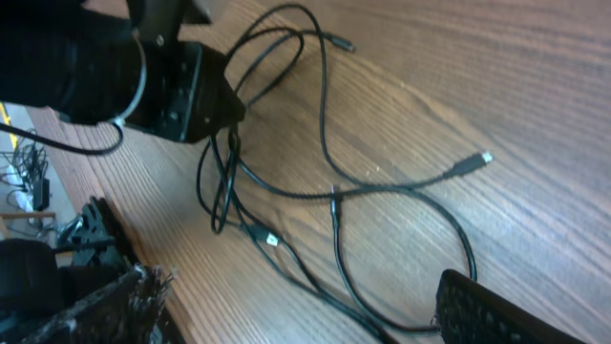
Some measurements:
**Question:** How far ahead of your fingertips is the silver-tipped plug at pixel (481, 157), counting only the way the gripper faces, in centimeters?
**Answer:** Roughly 17.6 cm.

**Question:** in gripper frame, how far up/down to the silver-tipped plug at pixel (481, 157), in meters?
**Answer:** 0.029 m down.

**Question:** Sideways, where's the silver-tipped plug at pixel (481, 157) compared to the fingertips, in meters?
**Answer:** 0.153 m right.

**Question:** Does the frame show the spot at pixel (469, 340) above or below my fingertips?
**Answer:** Below.

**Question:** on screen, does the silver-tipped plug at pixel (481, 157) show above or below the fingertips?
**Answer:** Above.

